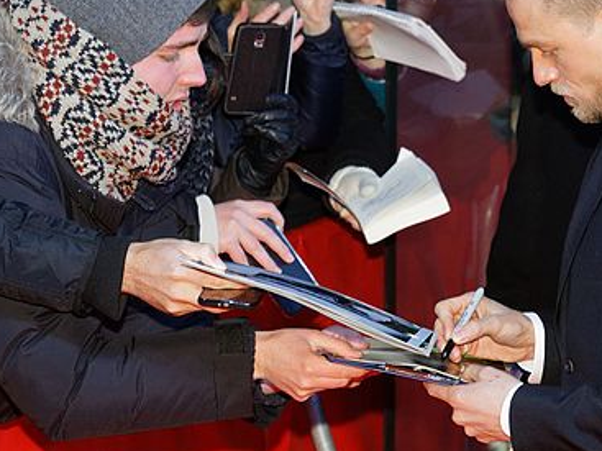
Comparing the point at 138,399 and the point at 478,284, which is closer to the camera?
the point at 138,399

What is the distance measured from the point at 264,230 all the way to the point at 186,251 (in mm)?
451

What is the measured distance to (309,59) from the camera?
4519 millimetres

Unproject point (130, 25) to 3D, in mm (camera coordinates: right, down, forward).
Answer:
(-302, -354, 3210)

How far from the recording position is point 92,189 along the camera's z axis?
328 cm

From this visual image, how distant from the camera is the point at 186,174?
3.79 m

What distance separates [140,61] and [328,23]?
1.37 m

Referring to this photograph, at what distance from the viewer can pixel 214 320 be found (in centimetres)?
380

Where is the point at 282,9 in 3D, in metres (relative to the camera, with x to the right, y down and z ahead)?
(-0.04, -0.54, 4.50)

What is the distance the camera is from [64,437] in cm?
307

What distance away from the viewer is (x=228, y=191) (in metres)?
4.32

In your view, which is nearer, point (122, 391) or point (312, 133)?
point (122, 391)

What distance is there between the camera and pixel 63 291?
3019 millimetres

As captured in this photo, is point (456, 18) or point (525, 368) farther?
point (456, 18)

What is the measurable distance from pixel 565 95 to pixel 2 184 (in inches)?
38.4

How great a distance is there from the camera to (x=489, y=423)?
3.00m

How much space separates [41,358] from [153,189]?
0.69 metres

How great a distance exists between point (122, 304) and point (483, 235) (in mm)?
1856

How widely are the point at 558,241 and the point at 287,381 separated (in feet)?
3.48

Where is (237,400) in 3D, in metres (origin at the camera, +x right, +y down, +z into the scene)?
(-0.12, 0.32, 3.24)

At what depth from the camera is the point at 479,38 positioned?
4.55 m
